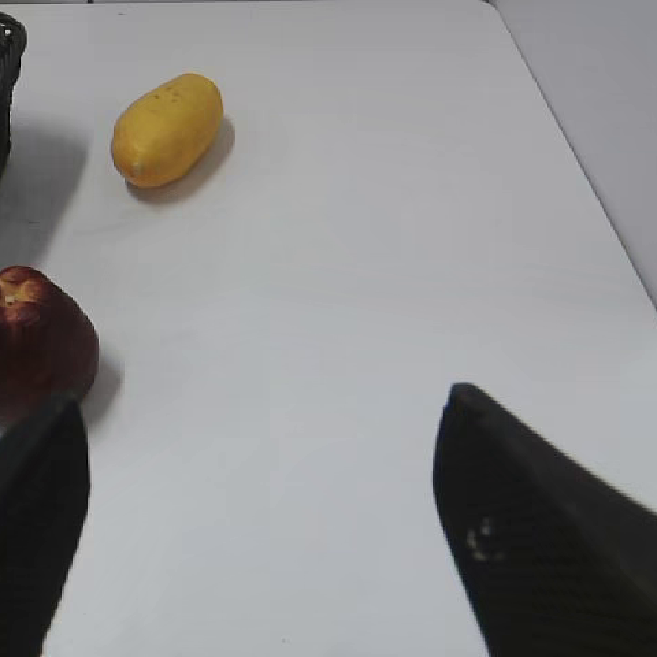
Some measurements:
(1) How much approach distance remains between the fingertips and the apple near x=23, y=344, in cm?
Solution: 19.2cm
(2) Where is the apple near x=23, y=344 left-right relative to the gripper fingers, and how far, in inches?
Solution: 4.5in left
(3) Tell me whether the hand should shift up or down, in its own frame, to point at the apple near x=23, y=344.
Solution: down
